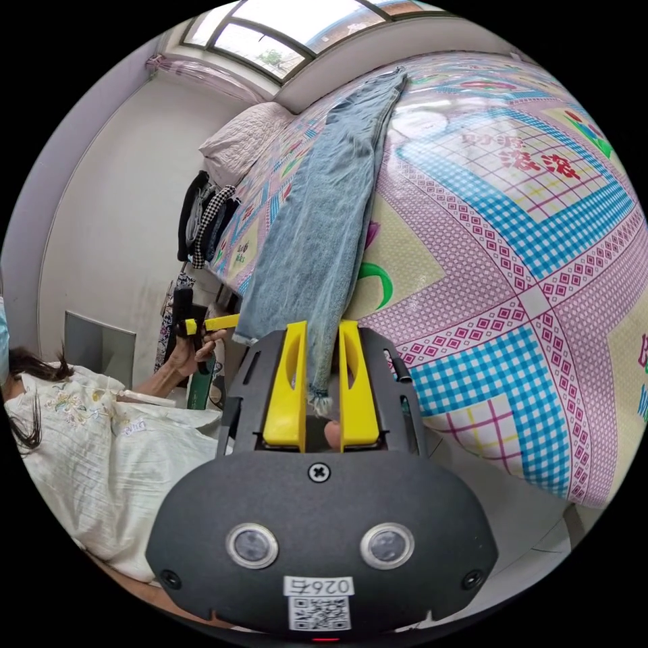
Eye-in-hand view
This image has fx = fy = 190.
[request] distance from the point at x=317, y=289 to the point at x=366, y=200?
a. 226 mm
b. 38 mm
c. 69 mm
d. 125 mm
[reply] d
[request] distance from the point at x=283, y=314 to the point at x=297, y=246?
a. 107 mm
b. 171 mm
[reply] a
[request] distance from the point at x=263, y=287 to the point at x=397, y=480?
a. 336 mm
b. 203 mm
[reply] a
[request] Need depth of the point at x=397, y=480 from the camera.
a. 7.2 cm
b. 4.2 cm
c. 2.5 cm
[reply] b
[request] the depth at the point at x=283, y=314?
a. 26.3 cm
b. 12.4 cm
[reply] a
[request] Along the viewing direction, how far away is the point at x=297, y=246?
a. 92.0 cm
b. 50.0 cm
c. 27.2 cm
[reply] c
